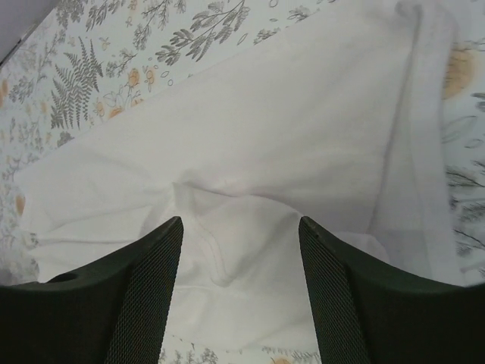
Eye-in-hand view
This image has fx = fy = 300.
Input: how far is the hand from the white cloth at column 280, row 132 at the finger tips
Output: 91 millimetres
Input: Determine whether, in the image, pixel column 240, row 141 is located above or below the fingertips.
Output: above
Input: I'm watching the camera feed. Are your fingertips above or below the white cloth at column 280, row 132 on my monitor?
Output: below
